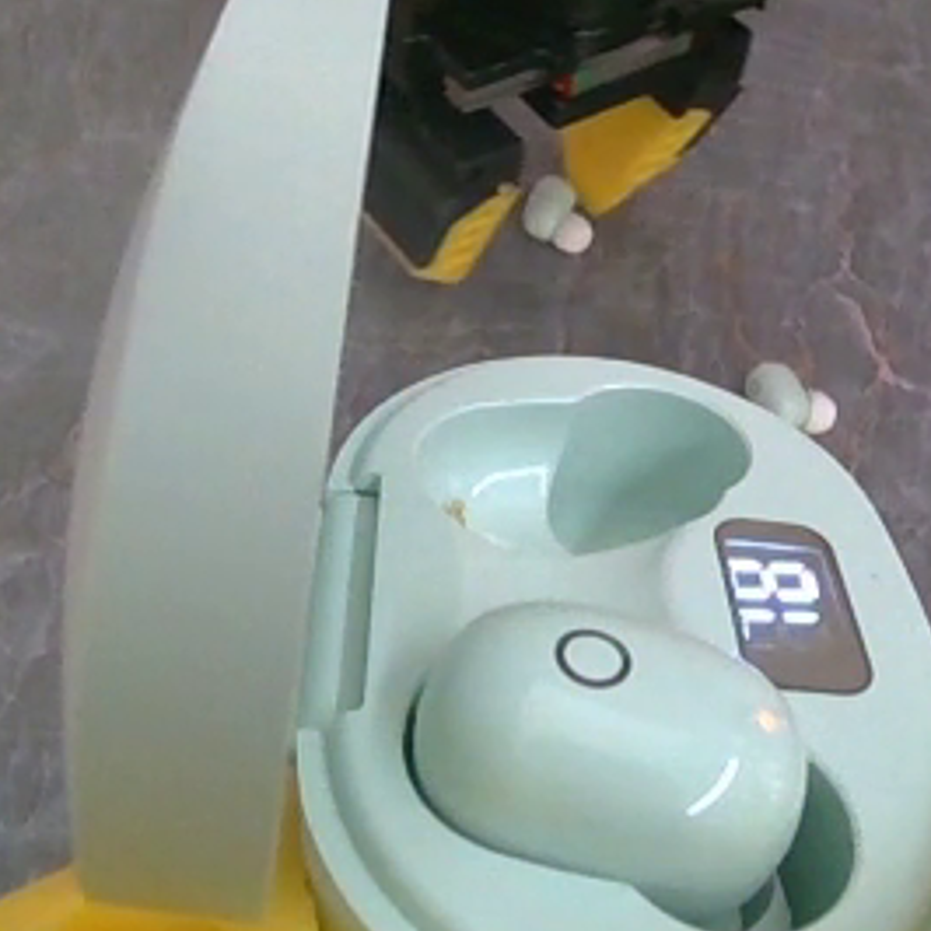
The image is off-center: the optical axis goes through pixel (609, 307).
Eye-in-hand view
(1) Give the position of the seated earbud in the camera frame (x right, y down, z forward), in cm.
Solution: 0.0, 2.2, 7.0
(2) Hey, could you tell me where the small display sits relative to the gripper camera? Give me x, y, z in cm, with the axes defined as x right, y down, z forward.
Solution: 1.2, 2.0, 8.8
